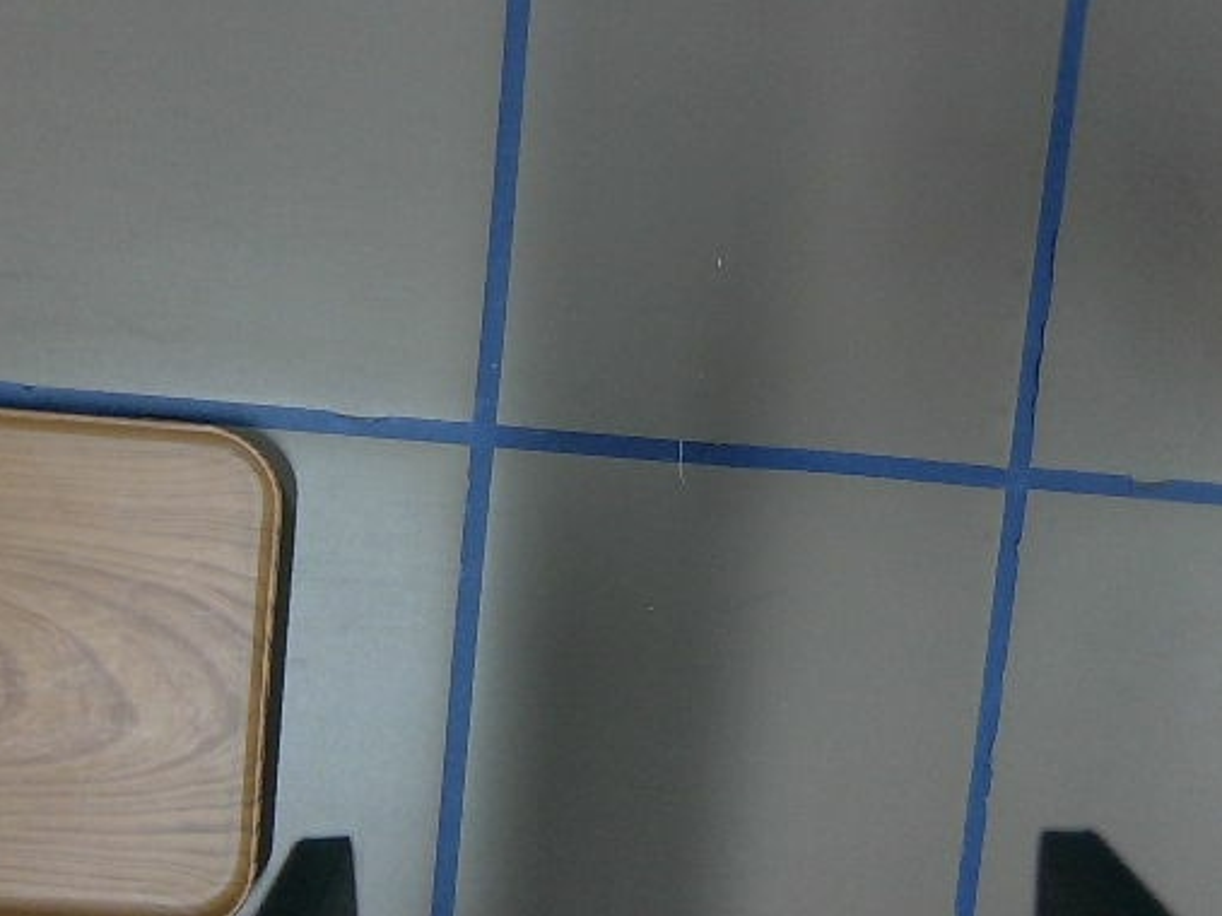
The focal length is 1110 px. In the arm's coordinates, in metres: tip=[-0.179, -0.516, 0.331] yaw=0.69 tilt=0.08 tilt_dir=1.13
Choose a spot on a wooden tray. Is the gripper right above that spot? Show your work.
Wooden tray: at (51, 586)
Where the gripper would land: (574, 537)
Gap right in the image ≈ -0.223 m
Gap up in the image ≈ -0.016 m
Image right, in the arm's axes = (cos(yaw), sin(yaw)) = (cos(0.69), sin(0.69)) = (0.771, 0.637)
Image up, in the arm's axes = (-sin(yaw), cos(yaw)) = (-0.637, 0.771)
Move = gap right × image right + gap up × image up = -0.223 × (0.771, 0.637) + (-0.016) × (-0.637, 0.771) = (-0.162, -0.154) m
New position = tip + move = (-0.179, -0.516) + (-0.162, -0.154) = (-0.341, -0.670) m
Length of the move = √((-0.162)² + (-0.154)²) = 0.224 m
Lined up (within 0.02 m)? 0.224 ≥ 0.02, so no
